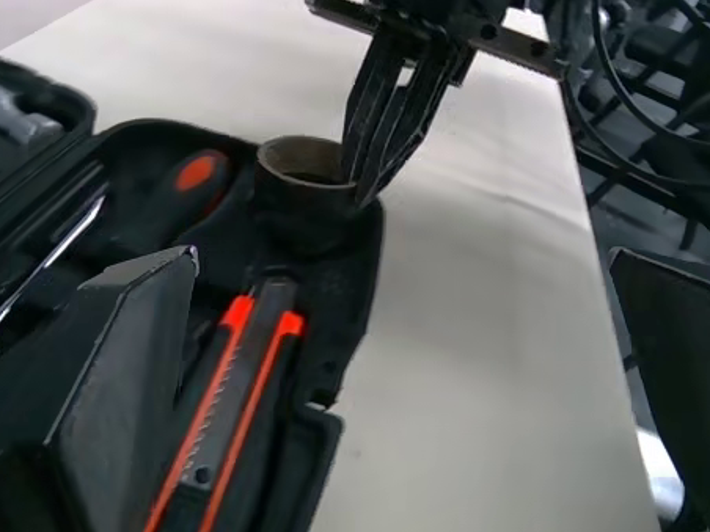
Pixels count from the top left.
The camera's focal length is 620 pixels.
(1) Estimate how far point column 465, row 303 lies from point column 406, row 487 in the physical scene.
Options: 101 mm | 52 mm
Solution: 101 mm
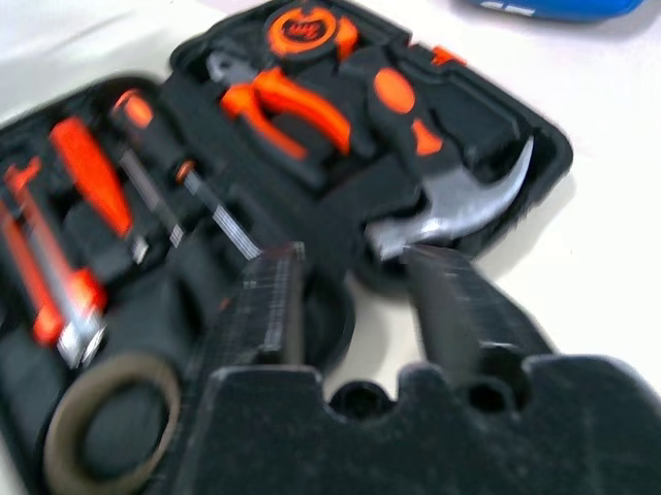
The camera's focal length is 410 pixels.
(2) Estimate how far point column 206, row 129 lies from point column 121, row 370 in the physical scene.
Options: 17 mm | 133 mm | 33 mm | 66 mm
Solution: 133 mm
